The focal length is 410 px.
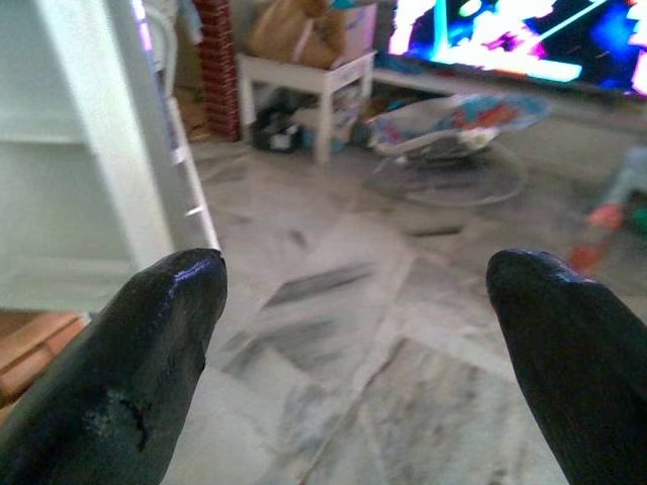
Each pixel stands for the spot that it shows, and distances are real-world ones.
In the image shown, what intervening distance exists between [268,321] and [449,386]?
1.575ft

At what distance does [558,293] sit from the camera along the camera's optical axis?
2.94 inches

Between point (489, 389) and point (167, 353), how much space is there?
1.038 m

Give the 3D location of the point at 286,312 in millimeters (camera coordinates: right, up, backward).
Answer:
(-102, -209, -1121)

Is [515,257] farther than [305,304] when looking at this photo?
No

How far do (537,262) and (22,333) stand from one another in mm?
1012

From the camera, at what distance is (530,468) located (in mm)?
826

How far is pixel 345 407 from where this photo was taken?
0.911 metres

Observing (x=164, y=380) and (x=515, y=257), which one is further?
(x=515, y=257)

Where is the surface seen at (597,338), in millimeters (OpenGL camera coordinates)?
(44, -16, -65)

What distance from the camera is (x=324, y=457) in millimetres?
832

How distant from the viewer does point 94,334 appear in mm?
62

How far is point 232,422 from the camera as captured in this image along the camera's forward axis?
34.47 inches

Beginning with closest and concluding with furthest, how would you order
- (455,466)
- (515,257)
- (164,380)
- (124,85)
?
(164,380) < (515,257) < (124,85) < (455,466)

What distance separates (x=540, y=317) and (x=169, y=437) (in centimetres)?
7.3

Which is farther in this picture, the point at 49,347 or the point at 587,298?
the point at 49,347

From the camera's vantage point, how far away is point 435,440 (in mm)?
863

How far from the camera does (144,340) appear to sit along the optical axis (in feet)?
0.204

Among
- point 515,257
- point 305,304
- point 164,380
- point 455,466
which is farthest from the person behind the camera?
point 305,304

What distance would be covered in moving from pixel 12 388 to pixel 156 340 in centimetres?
103.1

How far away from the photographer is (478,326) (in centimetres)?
110.6

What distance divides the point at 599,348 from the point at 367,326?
3.453ft

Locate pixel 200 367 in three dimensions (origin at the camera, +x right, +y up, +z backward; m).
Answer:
(-0.027, -0.028, -0.088)
